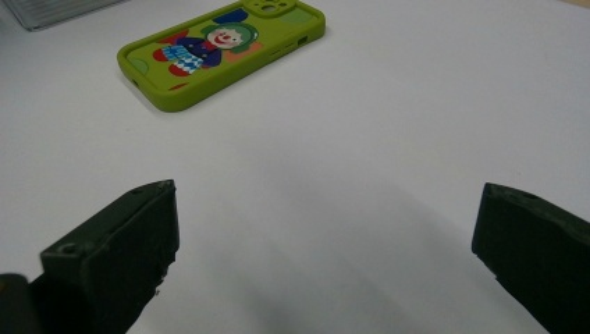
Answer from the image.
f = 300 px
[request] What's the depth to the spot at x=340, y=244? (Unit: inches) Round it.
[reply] 5
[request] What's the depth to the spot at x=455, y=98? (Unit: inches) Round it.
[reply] 8
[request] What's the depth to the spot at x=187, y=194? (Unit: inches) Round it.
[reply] 6
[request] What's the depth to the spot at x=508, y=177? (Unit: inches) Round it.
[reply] 6
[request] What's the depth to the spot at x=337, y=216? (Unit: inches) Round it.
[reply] 6
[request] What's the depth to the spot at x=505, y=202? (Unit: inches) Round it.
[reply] 3
